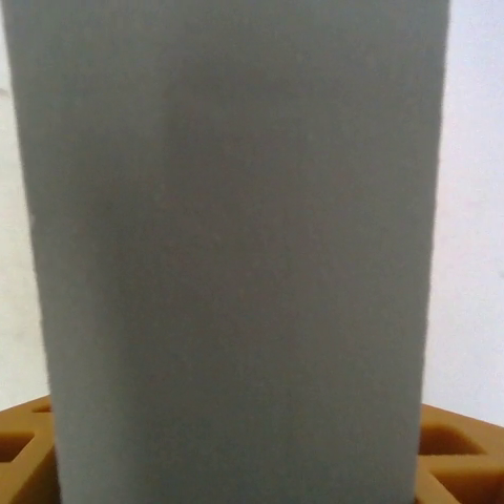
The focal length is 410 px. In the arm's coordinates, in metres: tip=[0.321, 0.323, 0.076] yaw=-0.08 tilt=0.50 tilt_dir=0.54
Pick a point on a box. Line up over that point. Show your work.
Box: at (233, 242)
Where the gripper would land: (153, 328)
Gap right in the image ≈ -0.015 m, after correcting for the viewing angle (in raw pixels, the point is right of the landing spot)
Gap up in the image ≈ 0.045 m
Image right, in the arm's axes = (cos(yaw), sin(yaw)) = (cos(-0.08), sin(-0.08)) = (0.997, -0.080)
Image up, in the arm's axes = (-sin(yaw), cos(yaw)) = (0.080, 0.997)
Move = gap right × image right + gap up × image up = -0.015 × (0.997, -0.080) + 0.045 × (0.080, 0.997) = (-0.011, 0.046) m
New position = tip + move = (0.321, 0.323) + (-0.011, 0.046) = (0.310, 0.369) m
Distance to move = √((-0.011)² + 0.046²) = 0.047 m
Lined up already (within 0.02 m)? 0.047 ≥ 0.02, so no
